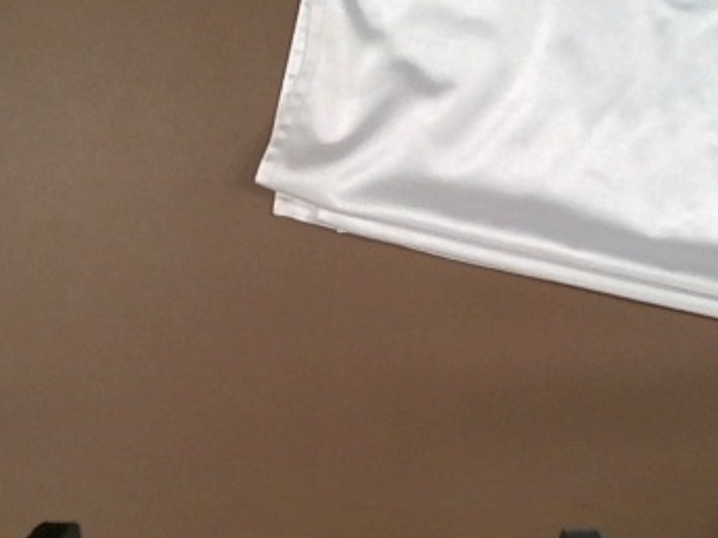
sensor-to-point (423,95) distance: 0.55 m
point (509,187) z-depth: 0.55 m
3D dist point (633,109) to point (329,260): 0.23 m
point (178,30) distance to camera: 0.55 m
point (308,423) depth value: 0.57 m
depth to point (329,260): 0.56 m
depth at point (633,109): 0.55 m
